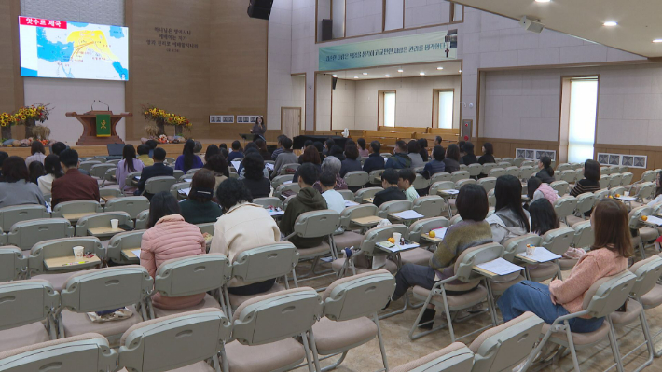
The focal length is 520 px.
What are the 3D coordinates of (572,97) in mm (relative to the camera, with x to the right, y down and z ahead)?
(6613, -2421, 14273)

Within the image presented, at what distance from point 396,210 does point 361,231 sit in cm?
77

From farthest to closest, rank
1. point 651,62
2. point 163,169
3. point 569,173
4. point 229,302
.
1. point 651,62
2. point 569,173
3. point 163,169
4. point 229,302

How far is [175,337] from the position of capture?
95.8 inches

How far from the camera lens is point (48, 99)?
17.9 metres

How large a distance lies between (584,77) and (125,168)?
11695 millimetres

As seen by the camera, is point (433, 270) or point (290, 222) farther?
point (290, 222)

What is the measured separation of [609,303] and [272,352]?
83.3 inches

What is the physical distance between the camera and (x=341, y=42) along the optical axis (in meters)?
19.0

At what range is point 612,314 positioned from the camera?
12.1 feet

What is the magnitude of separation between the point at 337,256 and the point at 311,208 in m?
0.59

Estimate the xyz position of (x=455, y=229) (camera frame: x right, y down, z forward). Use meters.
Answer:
(0.98, 0.35, 4.12)

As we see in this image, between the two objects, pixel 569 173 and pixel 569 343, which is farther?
pixel 569 173

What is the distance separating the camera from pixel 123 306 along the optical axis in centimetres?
327

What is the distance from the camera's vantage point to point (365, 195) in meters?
7.08

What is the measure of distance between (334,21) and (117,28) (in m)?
7.87

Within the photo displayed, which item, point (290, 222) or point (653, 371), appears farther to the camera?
point (290, 222)

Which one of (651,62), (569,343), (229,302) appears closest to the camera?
(569,343)

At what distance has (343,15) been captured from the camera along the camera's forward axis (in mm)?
19594

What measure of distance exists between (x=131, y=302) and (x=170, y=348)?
96 centimetres

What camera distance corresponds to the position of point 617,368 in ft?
11.7

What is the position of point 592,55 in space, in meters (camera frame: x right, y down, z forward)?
(6.47, -3.23, 12.91)

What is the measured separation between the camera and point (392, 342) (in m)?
4.18
